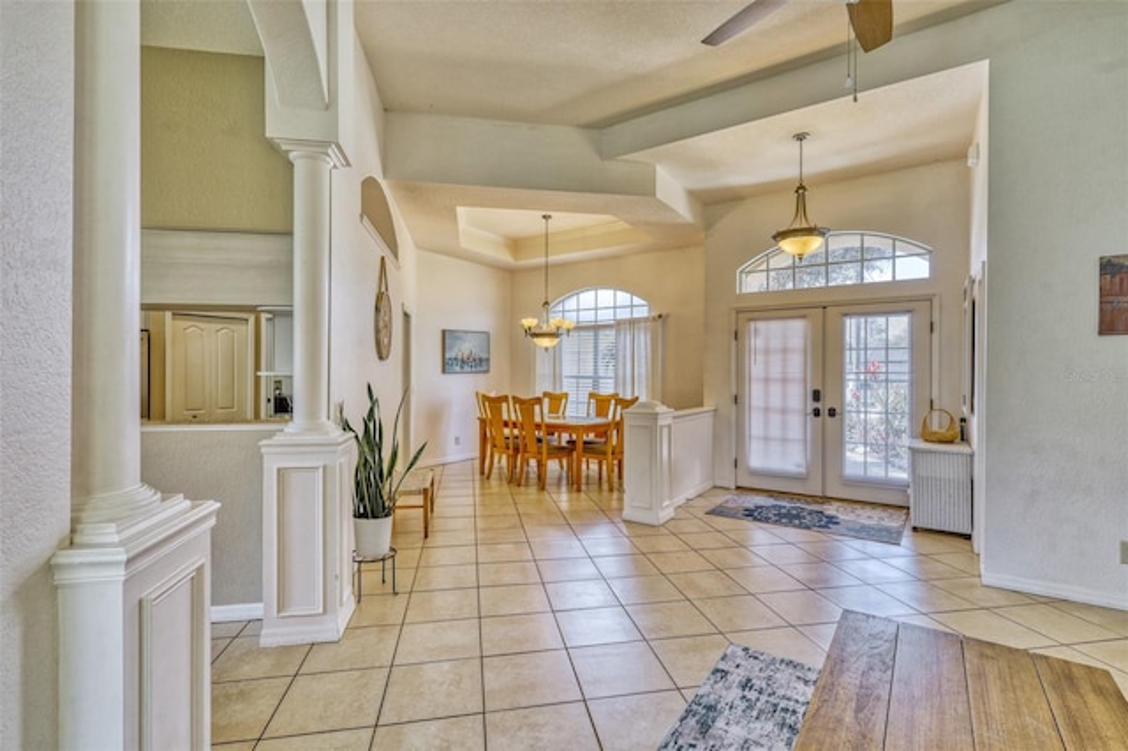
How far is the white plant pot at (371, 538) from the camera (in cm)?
284.8
